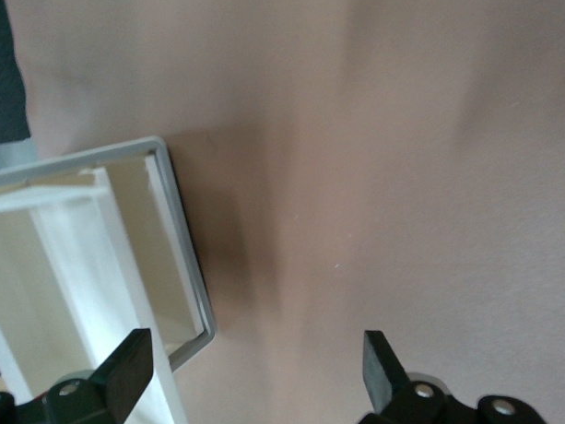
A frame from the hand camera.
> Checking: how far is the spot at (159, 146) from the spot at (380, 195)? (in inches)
11 in
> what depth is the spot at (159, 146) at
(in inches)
Roughly 17 in from the viewpoint.
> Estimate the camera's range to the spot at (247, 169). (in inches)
Depth: 14 in.
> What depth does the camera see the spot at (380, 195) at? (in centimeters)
Looks like 28 cm.
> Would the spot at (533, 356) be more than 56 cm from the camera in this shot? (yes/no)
No.
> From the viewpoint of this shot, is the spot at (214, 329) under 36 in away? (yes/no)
Yes.
